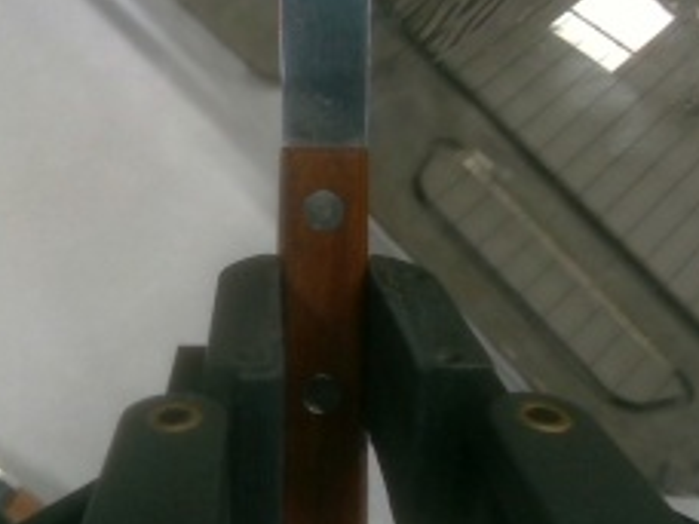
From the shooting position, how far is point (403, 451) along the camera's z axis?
75mm

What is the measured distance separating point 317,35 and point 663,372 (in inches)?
4.86

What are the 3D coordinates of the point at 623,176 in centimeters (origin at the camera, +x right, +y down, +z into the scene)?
(9.7, -3.1, 25.2)

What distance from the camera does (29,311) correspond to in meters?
0.188

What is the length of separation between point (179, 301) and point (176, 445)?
144 millimetres

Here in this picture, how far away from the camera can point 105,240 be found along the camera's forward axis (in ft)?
0.658

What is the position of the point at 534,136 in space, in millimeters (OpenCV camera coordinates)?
(65, -45, 247)

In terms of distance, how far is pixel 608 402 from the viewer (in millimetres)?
186

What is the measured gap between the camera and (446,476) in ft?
0.240

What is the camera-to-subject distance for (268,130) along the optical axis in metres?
0.226

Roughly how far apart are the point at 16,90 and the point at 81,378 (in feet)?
0.329

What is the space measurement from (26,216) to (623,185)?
205 millimetres

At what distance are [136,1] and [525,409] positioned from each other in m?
0.215

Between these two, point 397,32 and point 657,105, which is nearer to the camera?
point 397,32

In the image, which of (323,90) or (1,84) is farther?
(1,84)

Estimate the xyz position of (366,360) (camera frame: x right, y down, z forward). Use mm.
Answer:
(2, 13, 88)

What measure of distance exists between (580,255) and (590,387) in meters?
0.042

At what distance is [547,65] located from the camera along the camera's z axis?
0.847ft

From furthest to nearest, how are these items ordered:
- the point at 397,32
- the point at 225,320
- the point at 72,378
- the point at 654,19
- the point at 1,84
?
the point at 654,19 → the point at 1,84 → the point at 72,378 → the point at 397,32 → the point at 225,320

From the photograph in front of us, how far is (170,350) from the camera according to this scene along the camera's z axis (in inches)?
7.65

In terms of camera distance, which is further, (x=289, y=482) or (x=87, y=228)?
(x=87, y=228)

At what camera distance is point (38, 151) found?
0.671 ft

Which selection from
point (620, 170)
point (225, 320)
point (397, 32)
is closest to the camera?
point (225, 320)
